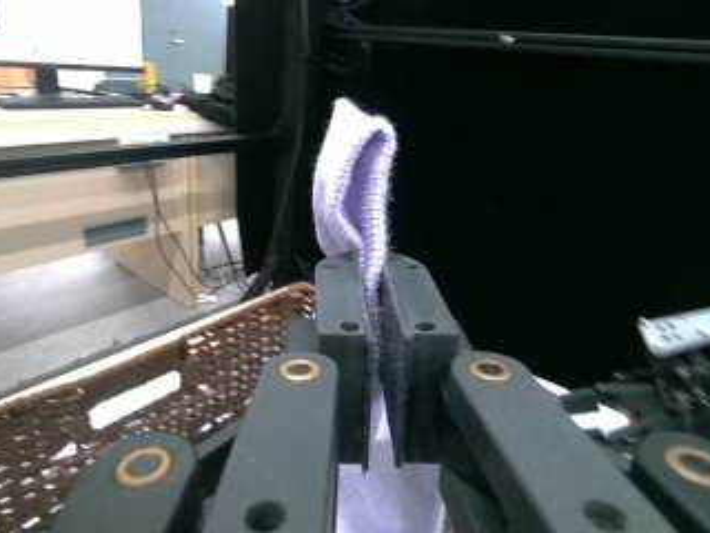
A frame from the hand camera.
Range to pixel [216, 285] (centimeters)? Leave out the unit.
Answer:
204.2
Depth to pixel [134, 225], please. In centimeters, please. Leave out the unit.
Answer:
161.4
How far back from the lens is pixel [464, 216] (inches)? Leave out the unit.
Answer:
54.5
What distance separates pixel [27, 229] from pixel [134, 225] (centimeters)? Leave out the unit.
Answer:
33.6
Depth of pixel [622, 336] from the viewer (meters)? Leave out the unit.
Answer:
1.193
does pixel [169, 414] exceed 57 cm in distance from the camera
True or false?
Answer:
false
